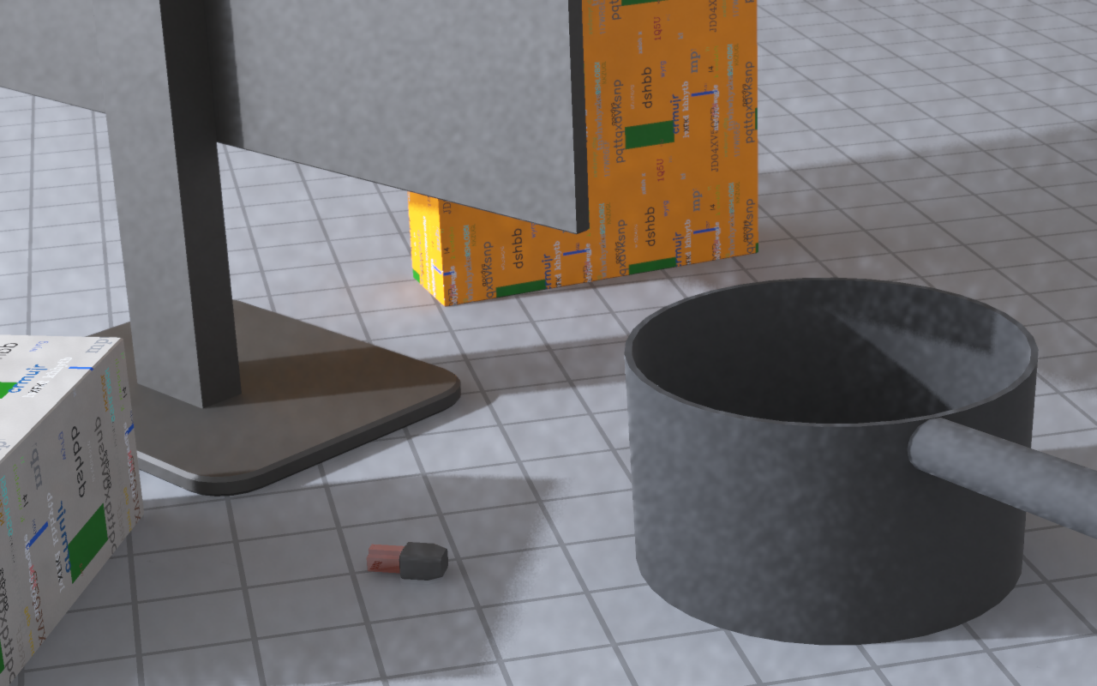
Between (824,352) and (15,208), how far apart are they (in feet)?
2.241

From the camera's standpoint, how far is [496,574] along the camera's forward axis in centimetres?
90.7

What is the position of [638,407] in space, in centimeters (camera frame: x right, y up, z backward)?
(3.6, -2.6, -86.4)

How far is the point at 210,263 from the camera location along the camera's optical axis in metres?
1.050

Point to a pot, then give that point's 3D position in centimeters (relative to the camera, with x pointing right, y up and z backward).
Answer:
[838,490], at (11.1, -5.7, -81.3)

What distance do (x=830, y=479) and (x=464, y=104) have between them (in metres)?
0.231

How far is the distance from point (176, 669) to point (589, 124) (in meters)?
0.486

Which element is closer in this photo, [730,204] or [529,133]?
[529,133]

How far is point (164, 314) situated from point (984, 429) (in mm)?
439

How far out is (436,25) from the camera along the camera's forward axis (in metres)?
0.904

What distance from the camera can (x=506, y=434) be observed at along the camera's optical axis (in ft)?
3.436

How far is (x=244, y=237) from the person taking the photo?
1358mm

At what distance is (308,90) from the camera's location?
97.8 centimetres

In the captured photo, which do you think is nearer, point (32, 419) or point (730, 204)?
point (32, 419)

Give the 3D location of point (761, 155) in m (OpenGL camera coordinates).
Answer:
(0.149, 0.131, -1.486)

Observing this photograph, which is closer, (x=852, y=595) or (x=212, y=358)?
(x=852, y=595)

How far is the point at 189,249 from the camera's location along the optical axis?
3.409ft

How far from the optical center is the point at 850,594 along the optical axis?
83.0 cm
